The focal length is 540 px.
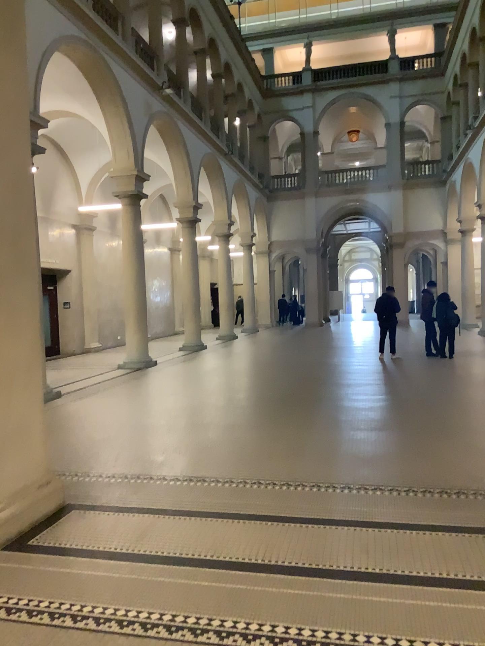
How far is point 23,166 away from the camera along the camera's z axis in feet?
13.1

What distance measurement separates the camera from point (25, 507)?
3734 millimetres

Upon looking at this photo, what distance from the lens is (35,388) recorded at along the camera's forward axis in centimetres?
402

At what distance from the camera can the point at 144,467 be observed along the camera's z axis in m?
4.81

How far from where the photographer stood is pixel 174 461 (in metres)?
4.90

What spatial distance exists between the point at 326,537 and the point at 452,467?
1641 millimetres

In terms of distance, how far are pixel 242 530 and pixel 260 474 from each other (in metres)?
1.00

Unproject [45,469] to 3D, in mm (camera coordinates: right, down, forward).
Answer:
(-1528, 1198, 4176)

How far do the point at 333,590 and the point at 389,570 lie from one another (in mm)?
397

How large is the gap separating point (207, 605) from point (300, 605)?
1.54 feet

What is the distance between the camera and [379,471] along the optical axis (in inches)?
178

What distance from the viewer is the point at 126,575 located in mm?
3023

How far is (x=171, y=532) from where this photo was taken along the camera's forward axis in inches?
141

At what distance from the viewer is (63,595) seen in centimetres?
284

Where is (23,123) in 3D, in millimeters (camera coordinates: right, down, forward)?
(-1640, -1444, 4016)

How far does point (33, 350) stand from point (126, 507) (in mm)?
1366

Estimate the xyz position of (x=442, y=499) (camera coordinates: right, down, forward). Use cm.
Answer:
(148, 136, 395)
